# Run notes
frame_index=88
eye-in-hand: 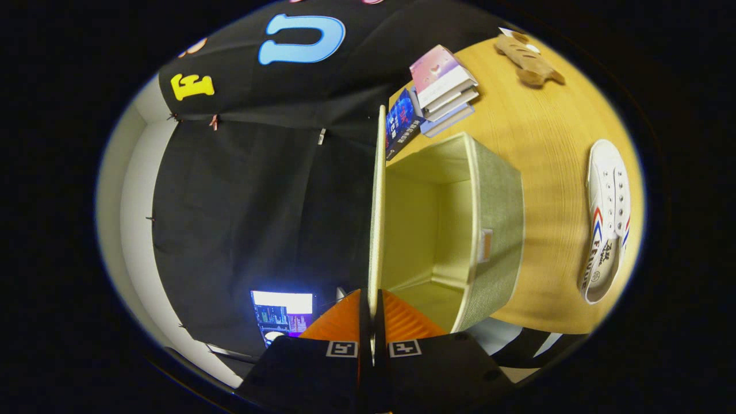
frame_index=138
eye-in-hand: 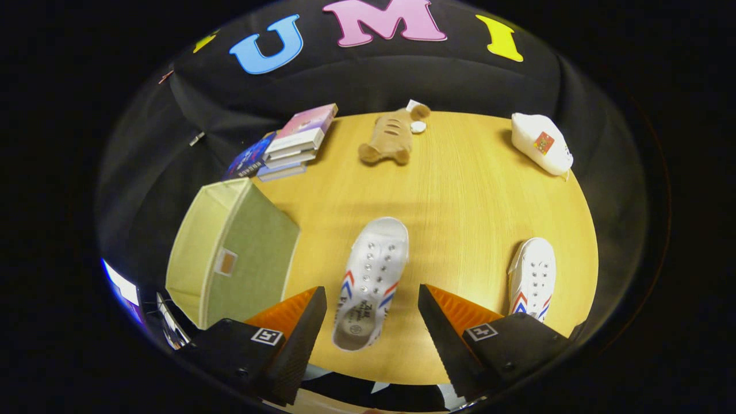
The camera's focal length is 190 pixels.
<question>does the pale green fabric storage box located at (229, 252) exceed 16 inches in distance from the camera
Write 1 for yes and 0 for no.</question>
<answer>0</answer>
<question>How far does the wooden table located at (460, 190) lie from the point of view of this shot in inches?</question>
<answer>The wooden table located at (460, 190) appears at a camera distance of 13.5 inches.</answer>
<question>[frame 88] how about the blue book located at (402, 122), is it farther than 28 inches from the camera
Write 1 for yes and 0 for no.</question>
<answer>0</answer>
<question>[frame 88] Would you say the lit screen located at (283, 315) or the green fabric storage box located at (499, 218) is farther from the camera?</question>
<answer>Comparing how far the lit screen located at (283, 315) and the green fabric storage box located at (499, 218) are from the camera, the farther is the lit screen.</answer>
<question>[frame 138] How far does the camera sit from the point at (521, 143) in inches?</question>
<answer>The camera depth at the point at (521, 143) is 12.5 inches.</answer>
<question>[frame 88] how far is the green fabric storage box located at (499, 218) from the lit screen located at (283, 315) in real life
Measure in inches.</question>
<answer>The segment joining the lit screen located at (283, 315) and the green fabric storage box located at (499, 218) has a length of 42.1 inches.</answer>
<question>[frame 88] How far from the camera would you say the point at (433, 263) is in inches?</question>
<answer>From the lens, the point at (433, 263) is about 16.7 inches away.</answer>
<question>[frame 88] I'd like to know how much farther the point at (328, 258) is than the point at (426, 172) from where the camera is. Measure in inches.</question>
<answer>From the camera, the point at (328, 258) is more distant than the point at (426, 172) by 25.0 inches.</answer>
